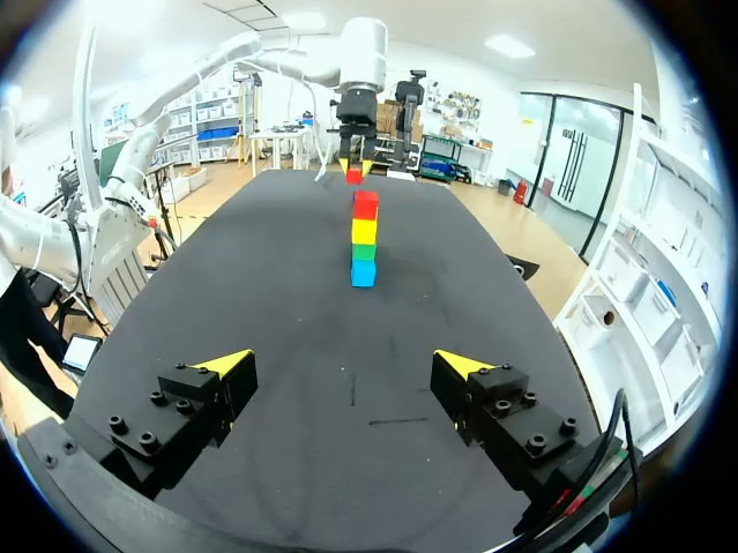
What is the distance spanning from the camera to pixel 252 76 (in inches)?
109.39

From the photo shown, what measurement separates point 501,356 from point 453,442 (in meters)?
0.14

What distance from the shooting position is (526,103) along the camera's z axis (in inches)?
115.97

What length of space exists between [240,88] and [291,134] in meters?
2.60

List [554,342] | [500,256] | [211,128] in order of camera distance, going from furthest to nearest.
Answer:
[211,128] → [500,256] → [554,342]

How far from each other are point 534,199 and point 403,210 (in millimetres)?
4430

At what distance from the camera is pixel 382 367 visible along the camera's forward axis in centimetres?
24.8

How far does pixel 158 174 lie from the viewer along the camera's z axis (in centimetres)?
100.8

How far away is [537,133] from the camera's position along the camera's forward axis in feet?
9.76

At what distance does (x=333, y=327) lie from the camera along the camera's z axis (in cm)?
28.3

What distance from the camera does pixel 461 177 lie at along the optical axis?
3883 mm

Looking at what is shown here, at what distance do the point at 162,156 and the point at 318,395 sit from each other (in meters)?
5.16

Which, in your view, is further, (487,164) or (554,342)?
(487,164)

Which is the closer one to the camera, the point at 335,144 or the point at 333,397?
the point at 333,397

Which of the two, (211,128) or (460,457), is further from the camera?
(211,128)

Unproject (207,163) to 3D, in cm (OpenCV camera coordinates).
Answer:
(-339.8, -240.2, 393.7)

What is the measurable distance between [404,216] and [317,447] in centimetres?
50.0

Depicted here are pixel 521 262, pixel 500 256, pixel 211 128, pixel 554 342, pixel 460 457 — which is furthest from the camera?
pixel 211 128

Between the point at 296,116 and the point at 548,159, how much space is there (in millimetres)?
4538

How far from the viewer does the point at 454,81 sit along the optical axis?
302.5cm

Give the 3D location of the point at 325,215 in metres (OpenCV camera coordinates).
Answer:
(-0.094, -0.132, 0.510)

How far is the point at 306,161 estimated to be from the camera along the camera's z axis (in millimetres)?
3118

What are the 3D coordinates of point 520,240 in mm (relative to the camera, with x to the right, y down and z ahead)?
(1733, -392, 2385)
